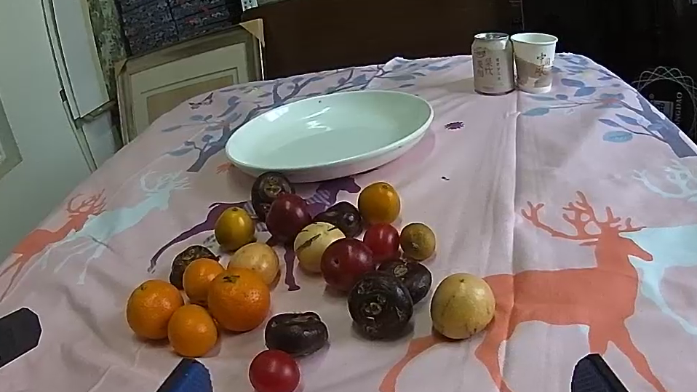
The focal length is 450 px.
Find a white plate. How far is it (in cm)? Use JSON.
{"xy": [353, 131], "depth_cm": 58.6}
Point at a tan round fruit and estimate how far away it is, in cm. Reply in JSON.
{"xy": [462, 302], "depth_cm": 26.5}
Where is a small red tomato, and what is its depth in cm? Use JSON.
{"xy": [276, 377], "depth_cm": 24.1}
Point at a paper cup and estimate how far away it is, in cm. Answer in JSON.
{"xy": [535, 52], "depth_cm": 60.5}
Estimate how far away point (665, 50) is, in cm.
116.1
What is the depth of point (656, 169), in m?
0.406
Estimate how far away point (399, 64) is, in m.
0.863
